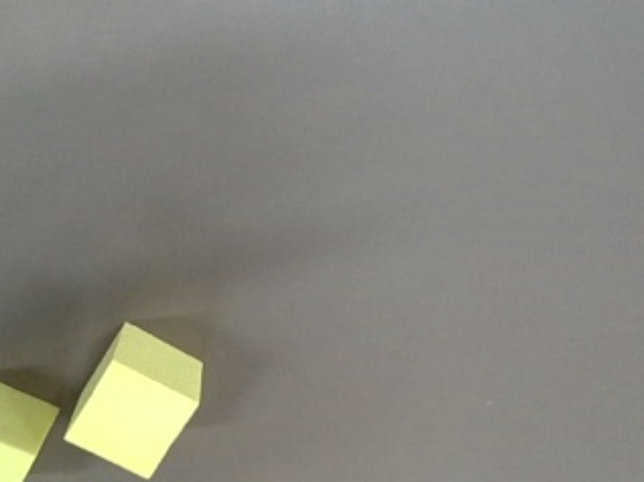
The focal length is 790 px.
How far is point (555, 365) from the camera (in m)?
0.573
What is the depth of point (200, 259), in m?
0.522
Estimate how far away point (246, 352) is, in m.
0.545
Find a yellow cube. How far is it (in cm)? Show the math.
Position in the image: (137, 405)
Edges: (107, 458), (169, 346)
Apparent span = √((169 − 107)² + (458 − 346)²) = 128 px
Real span ≈ 8.0 cm
Depth = focal length × real span / apparent span = 790 × 8.0 / 128 = 49.4 cm
